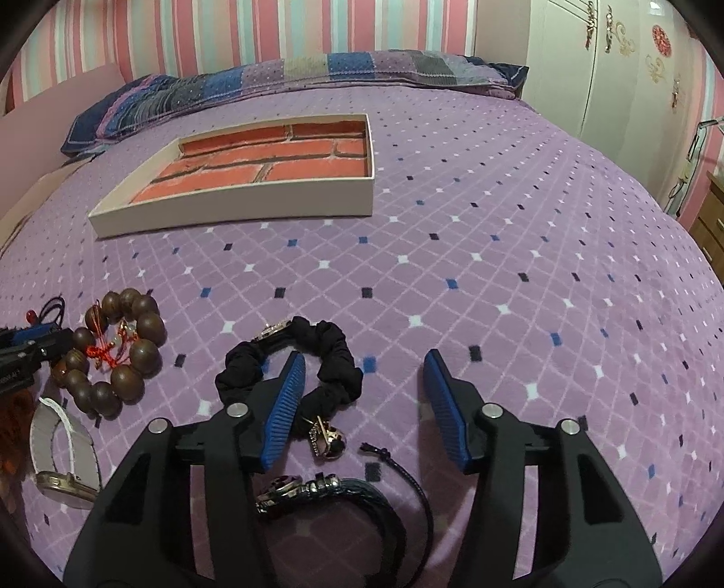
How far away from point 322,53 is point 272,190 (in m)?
1.575

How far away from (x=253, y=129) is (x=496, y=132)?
431 mm

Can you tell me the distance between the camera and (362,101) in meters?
0.577

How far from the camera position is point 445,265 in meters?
0.180

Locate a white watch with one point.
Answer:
[64,457]

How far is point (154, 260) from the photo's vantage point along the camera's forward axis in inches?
7.52

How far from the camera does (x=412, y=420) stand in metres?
0.110

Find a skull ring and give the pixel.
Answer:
[328,441]

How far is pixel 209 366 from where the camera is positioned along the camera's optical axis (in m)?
0.129

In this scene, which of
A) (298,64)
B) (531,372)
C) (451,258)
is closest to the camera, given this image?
(531,372)

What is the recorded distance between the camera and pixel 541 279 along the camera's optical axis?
0.547 feet

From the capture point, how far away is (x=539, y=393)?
11.1 centimetres

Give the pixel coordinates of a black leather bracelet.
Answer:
(335, 498)

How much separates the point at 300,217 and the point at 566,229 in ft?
0.826

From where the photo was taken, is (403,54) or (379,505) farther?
(403,54)

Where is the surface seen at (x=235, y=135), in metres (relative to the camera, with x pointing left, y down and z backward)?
(0.203, -0.247, -0.372)

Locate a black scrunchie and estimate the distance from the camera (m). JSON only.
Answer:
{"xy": [337, 364], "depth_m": 0.113}

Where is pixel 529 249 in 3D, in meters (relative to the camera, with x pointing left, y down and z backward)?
(-0.132, -0.031, -0.191)

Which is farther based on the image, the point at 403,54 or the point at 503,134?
the point at 403,54

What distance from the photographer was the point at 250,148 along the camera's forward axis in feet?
1.176

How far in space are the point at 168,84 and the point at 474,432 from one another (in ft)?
5.955
